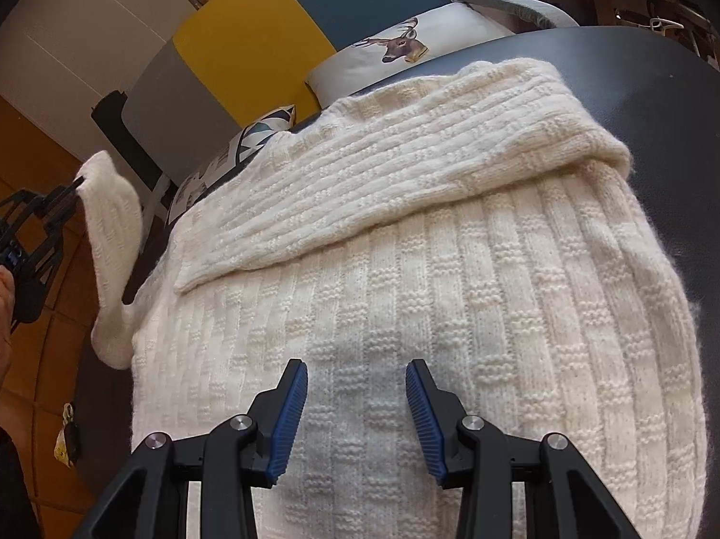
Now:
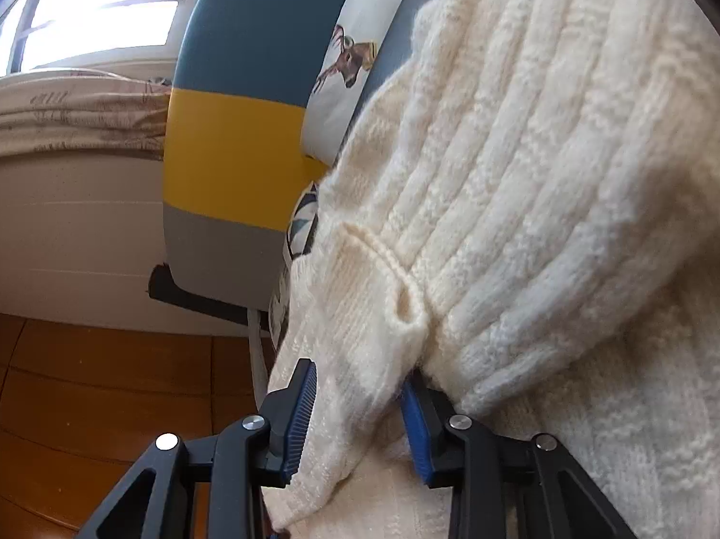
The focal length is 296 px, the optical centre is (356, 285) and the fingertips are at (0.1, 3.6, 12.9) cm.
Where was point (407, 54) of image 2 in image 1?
[453, 75]
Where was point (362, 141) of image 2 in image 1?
[395, 91]
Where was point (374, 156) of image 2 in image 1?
[393, 102]
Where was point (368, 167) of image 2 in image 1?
[385, 105]
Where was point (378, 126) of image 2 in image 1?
[410, 90]
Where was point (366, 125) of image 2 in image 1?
[403, 86]
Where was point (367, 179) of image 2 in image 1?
[379, 111]
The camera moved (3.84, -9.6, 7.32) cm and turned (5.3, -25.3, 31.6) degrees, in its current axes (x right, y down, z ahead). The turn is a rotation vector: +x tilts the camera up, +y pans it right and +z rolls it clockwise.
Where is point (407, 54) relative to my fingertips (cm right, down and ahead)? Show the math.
Same point in image 1: (453, 75)
Lens distortion: too large to triangulate
Depth ≈ 15.9 cm
Right of the camera ≈ 3.6 cm
Down from the camera ≈ -16.4 cm
Offset = (right, down, depth) - fingertips = (3.6, -16.4, 15.9) - (0.1, 3.6, 12.9) = (3.5, -20.0, 3.0) cm
Would the fingertips close on that exact spot? no
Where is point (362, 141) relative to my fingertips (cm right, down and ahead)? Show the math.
Same point in image 1: (395, 91)
Lens distortion: too large to triangulate
Depth ≈ 14.9 cm
Right of the camera ≈ 0.3 cm
Down from the camera ≈ -8.0 cm
Offset = (right, down, depth) - fingertips = (0.3, -8.0, 14.9) - (0.1, 3.6, 12.9) = (0.2, -11.6, 2.0) cm
Would the fingertips close on that exact spot? no
